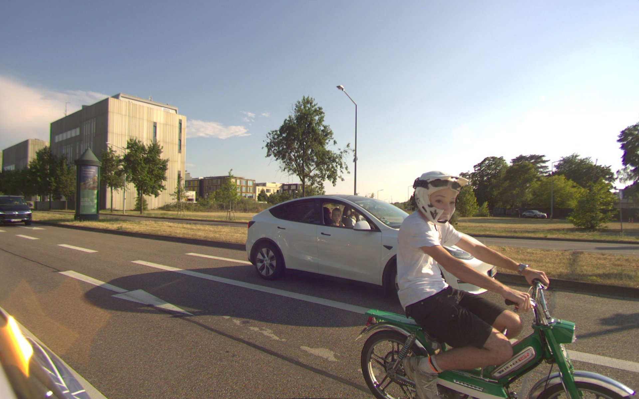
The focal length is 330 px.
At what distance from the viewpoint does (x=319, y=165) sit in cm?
2844

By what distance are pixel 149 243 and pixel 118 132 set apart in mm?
71285

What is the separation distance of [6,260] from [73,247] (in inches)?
96.1

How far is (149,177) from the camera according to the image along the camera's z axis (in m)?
50.0

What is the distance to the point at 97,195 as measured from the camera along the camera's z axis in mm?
24661

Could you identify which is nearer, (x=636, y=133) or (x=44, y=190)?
(x=636, y=133)

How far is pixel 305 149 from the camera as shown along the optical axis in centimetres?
2819

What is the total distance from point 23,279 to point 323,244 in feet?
19.9

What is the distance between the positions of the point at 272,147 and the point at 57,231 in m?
16.7

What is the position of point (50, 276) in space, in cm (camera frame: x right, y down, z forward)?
(-548, 157, 689)

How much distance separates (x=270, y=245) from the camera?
6249mm

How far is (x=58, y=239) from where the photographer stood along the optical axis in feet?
46.2

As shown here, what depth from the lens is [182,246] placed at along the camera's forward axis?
37.6 ft

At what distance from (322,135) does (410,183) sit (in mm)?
26223

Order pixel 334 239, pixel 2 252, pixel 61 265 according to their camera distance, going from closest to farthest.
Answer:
1. pixel 334 239
2. pixel 61 265
3. pixel 2 252

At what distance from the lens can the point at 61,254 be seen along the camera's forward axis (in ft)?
31.9

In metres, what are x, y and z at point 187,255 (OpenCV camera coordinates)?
(-3.58, 1.57, 9.39)

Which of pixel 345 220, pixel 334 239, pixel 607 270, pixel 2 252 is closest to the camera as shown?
pixel 334 239

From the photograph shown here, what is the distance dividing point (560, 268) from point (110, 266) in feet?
33.1

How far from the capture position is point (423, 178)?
7.04ft

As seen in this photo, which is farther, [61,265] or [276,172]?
[276,172]

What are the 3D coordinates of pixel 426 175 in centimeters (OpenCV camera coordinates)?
(71, -14, 210)

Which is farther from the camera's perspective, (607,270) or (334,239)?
(607,270)
